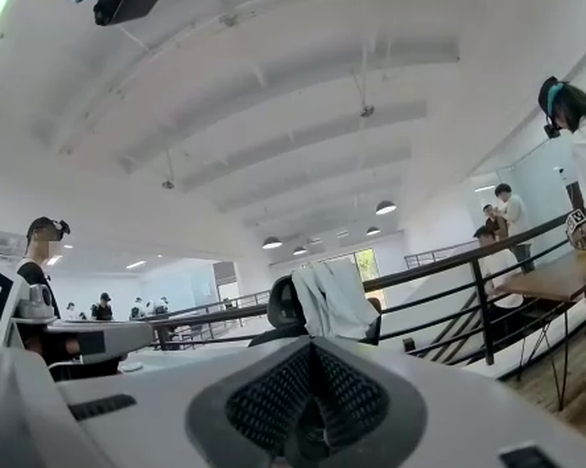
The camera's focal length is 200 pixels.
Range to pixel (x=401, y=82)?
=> 2.57 m
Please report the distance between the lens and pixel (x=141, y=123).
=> 2.56 m
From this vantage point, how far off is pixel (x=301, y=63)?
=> 2.27 m
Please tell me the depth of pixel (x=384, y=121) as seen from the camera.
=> 3.52 m
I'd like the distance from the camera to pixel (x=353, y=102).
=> 3.05 m
